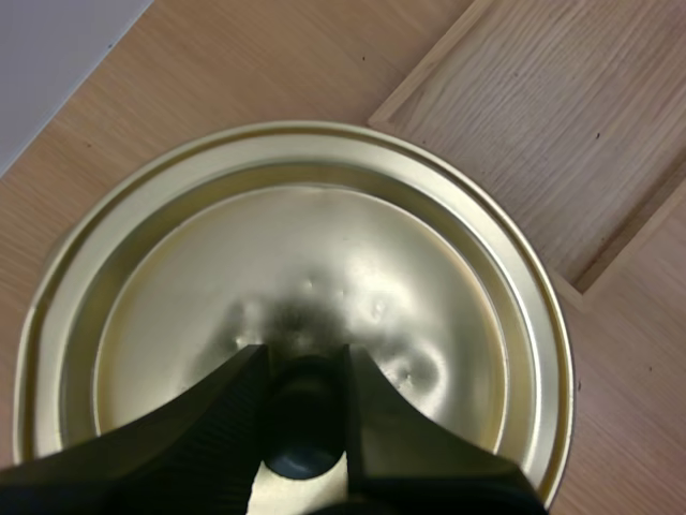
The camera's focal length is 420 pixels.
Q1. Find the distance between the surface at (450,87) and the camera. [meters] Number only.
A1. 0.242

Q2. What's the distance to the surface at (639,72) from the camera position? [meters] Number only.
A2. 0.245

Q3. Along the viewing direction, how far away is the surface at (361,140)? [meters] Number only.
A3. 0.136

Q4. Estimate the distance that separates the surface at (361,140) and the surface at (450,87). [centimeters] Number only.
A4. 13.4

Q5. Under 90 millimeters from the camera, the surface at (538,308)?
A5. no

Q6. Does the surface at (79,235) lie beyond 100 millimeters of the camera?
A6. yes

